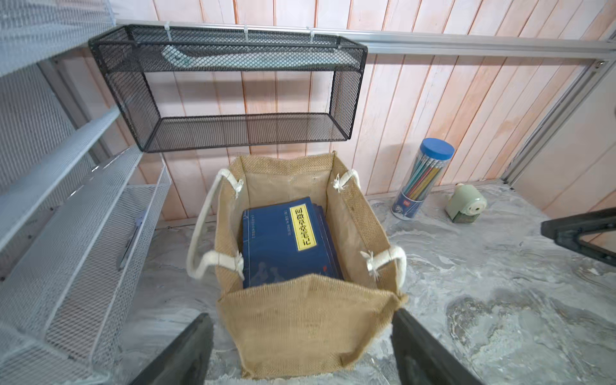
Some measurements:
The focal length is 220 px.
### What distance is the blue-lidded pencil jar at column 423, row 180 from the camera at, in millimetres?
507 mm

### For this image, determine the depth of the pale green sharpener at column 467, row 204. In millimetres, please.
548 mm

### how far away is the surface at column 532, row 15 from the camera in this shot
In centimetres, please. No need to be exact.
47 cm

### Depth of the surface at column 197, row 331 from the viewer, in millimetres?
78 mm

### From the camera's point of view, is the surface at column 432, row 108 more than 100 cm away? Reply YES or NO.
NO

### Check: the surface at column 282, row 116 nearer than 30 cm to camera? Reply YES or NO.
NO

